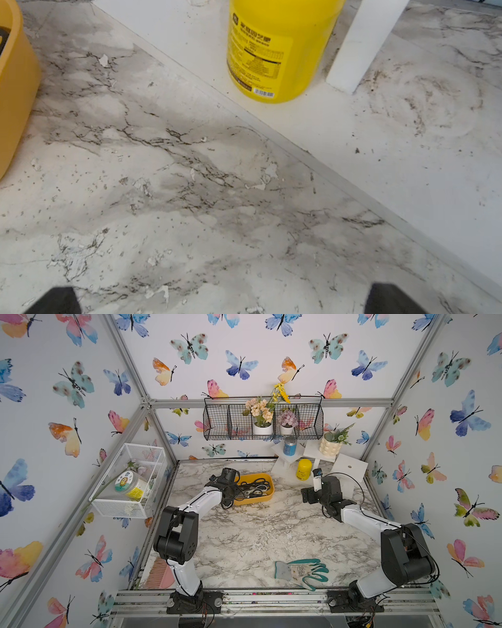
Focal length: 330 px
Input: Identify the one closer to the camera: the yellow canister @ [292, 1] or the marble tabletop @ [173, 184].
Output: the yellow canister
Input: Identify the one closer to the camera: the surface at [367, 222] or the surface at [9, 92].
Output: the surface at [9, 92]
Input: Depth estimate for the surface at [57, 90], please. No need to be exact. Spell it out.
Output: twenty-seven centimetres
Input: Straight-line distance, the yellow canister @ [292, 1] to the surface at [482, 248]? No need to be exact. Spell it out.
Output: twenty centimetres
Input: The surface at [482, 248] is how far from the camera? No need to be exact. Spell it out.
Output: twenty-four centimetres
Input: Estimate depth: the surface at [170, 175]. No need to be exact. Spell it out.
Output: twenty-five centimetres
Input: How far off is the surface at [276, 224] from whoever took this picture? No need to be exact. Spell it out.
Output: twenty-five centimetres
